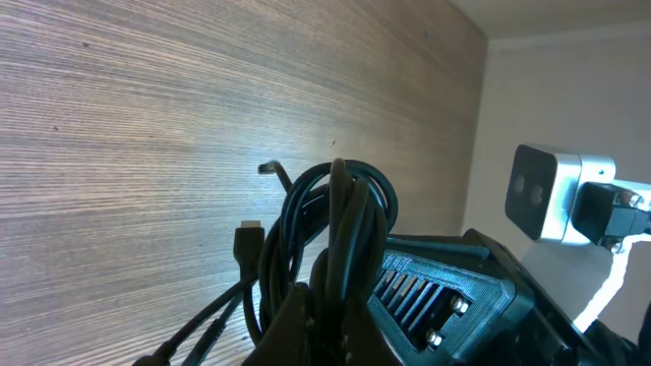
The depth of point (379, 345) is 6.1 cm.
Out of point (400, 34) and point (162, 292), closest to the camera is point (162, 292).
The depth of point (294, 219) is 13.9 cm.
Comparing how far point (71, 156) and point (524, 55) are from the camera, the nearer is point (71, 156).
